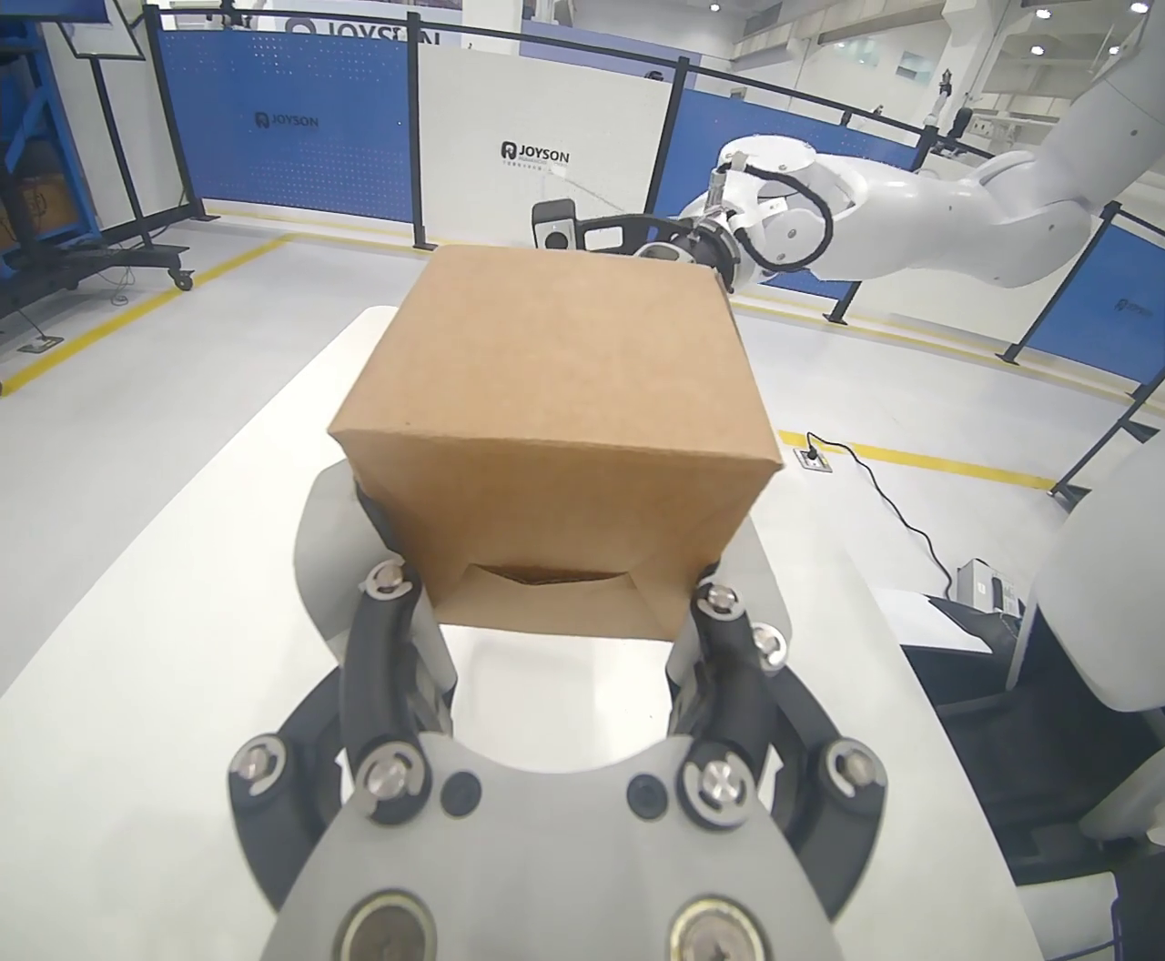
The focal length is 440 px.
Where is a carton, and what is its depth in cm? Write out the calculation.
Pixel: (555, 410)
Edge pixels: (330, 425), (782, 460)
Span in pixels = sqrt((782 - 330)**2 + (460 - 425)**2) = 453 px
Real span ~ 8.1 cm
Depth = focal length * real span / span in pixels = 440 * 8.1 / 453 = 7.9 cm
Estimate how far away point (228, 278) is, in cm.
212.4
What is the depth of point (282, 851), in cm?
5.9
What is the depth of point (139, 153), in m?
2.277
